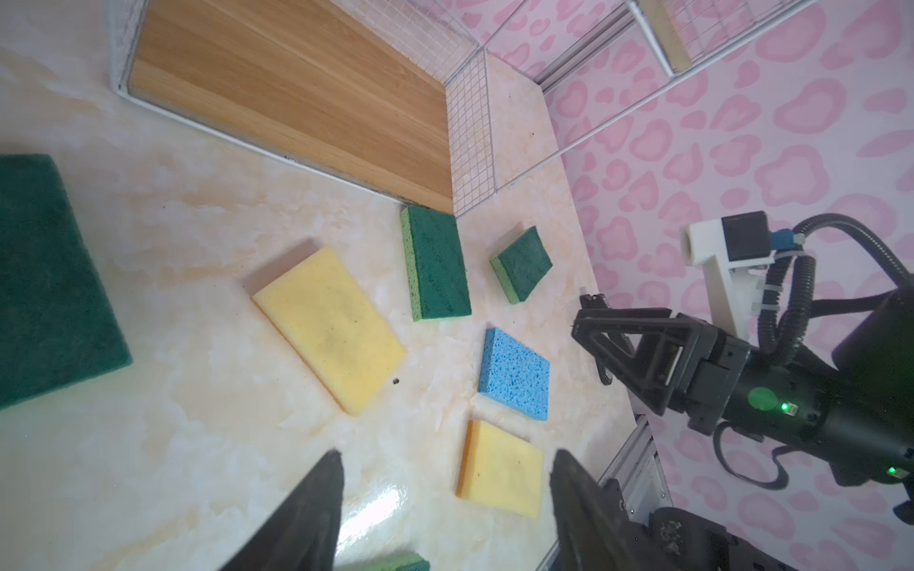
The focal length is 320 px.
Q: Suppose the yellow sponge at (315, 304) and the dark green rectangular sponge at (68, 358) swapped spots. In the image, which side of the yellow sponge at (315, 304) would the dark green rectangular sponge at (68, 358) then be on: left or right?
A: right
Q: Does dragging the dark green rectangular sponge at (68, 358) rightward take it away from the middle of the image?
A: no
Q: If the yellow sponge at (315, 304) were moved to exactly where the dark green rectangular sponge at (68, 358) is, would it look smaller in the photo?
A: no
Q: On a centred gripper, which side is a bumper pad against the yellow sponge at (315, 304) least needed, right or left?
A: right
